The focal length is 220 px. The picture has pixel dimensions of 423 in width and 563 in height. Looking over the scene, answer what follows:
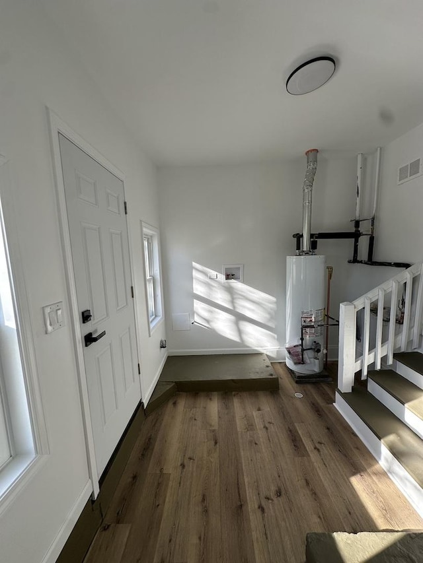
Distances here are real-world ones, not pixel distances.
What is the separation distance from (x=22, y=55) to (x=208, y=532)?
2429 millimetres

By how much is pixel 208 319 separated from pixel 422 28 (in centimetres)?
289

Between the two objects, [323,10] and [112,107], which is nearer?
[323,10]

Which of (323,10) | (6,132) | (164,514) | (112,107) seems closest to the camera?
(6,132)

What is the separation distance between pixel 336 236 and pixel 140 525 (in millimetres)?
3109

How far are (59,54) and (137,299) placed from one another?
161cm

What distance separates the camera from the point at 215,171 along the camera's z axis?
2.87 m

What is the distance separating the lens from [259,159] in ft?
8.98

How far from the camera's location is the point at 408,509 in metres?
1.31

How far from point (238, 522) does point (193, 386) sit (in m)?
1.30

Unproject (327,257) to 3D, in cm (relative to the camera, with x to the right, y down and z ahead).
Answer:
(156, -33, 298)

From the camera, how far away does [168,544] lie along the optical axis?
1180 mm

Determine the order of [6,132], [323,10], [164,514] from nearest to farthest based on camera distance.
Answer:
[6,132], [323,10], [164,514]

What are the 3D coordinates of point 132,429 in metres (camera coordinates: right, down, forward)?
(-0.64, 1.20, 1.79)

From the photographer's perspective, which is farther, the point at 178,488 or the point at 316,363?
the point at 316,363

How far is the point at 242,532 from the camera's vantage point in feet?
4.00

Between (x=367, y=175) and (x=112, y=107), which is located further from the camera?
(x=367, y=175)

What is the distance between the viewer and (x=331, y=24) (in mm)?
1107

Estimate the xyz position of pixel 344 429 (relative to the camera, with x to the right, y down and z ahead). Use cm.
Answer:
(115, 128, 192)

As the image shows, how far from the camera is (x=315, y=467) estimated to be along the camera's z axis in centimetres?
158

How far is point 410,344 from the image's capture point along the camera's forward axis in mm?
2172

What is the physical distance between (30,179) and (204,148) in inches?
76.4

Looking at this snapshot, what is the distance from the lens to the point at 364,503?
1.35m
